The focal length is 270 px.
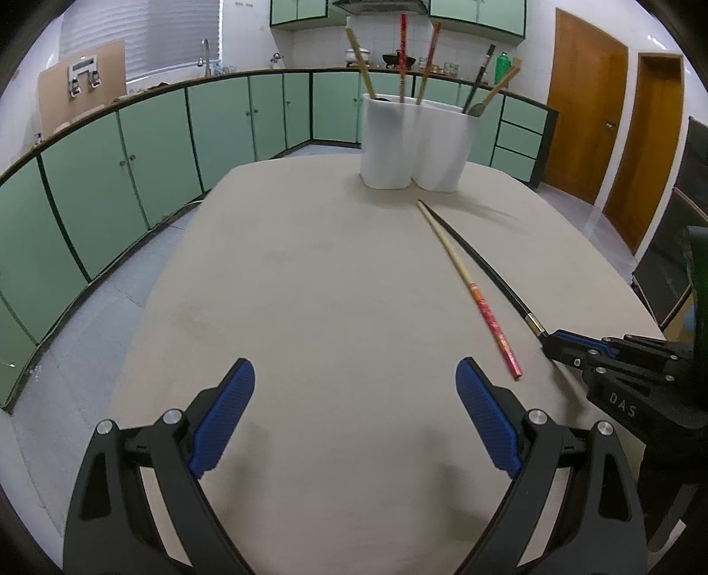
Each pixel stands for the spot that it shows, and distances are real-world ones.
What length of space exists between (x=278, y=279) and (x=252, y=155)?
72.00 inches

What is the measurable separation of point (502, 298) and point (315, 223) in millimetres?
192

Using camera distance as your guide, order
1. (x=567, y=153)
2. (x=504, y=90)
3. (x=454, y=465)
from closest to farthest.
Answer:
(x=454, y=465), (x=504, y=90), (x=567, y=153)

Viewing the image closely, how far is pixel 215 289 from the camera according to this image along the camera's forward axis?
20.0 centimetres

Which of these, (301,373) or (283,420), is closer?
(283,420)

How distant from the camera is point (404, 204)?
1.018ft

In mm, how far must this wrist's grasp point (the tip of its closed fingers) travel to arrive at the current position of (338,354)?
35

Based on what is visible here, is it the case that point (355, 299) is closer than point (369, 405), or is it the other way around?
point (369, 405)

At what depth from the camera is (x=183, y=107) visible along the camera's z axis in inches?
38.36

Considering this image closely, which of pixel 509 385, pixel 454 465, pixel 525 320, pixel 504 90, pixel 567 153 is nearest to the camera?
pixel 454 465

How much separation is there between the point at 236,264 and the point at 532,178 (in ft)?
7.86

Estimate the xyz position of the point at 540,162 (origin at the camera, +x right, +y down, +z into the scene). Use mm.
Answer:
(1502, -1043, 1653)

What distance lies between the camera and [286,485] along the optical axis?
4.13 inches

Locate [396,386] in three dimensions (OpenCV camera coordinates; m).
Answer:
(0.023, 0.055, 0.149)

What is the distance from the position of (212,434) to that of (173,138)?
1.55 meters

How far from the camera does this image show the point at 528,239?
27.8 cm

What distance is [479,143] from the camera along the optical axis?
1.80 metres

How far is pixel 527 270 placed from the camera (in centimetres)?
23.4

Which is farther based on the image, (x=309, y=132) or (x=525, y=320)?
(x=309, y=132)

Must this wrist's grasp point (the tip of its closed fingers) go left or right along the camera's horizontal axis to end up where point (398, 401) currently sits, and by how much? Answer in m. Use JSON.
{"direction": "right", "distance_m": 0.024}

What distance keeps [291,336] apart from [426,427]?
3.92 inches

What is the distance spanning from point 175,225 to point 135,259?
309 millimetres

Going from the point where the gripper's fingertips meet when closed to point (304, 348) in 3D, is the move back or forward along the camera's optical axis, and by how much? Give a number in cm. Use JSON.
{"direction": "forward", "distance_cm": 3.5}

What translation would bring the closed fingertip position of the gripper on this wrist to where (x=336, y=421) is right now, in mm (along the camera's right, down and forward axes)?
(-10, 35, 2)

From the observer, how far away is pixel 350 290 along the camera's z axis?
20.3 centimetres

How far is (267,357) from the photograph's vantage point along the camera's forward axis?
159 mm

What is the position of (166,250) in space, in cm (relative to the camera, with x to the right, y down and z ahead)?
(-90.9, -19.1, 106.3)
